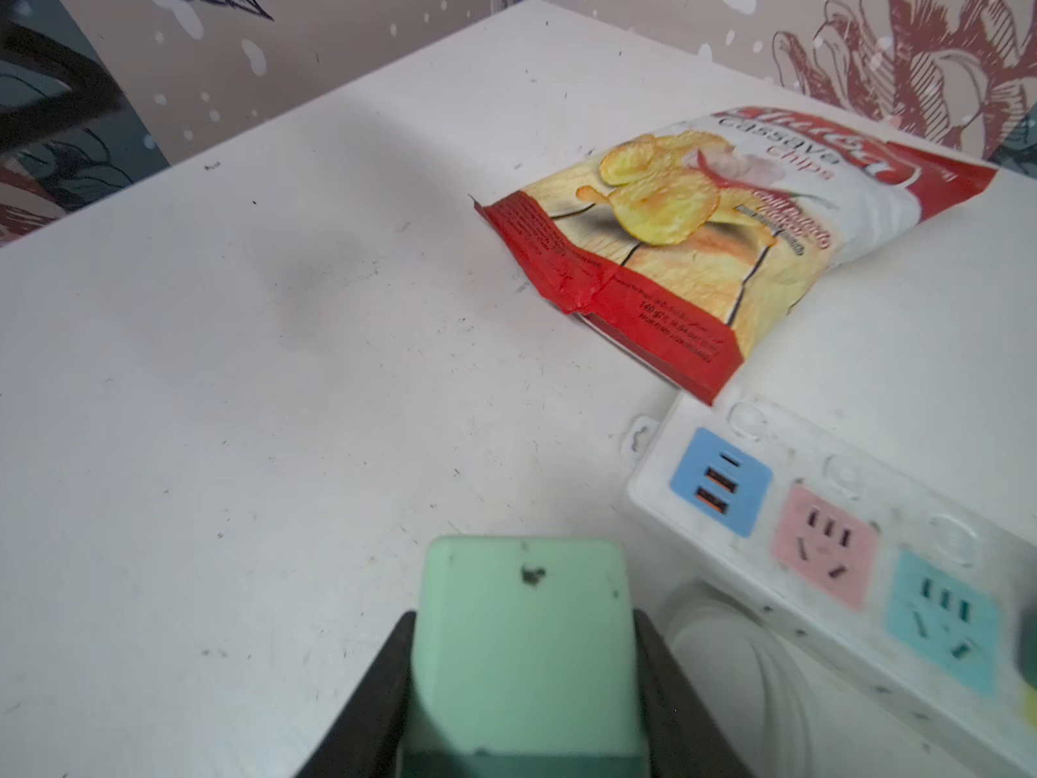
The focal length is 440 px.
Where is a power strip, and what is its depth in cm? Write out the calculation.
Position in the image: (869, 568)
Edge pixels: (856, 685), (957, 504)
Apparent span = √((957 − 856)² + (685 − 504)²) = 207 px
Real span ≈ 8.1 cm
Distance = focal length × real span ÷ apparent span = 440 × 8.1 ÷ 207 = 17.2 cm
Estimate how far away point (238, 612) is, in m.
0.180
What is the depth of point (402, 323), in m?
0.261
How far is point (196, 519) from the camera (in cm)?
19.9
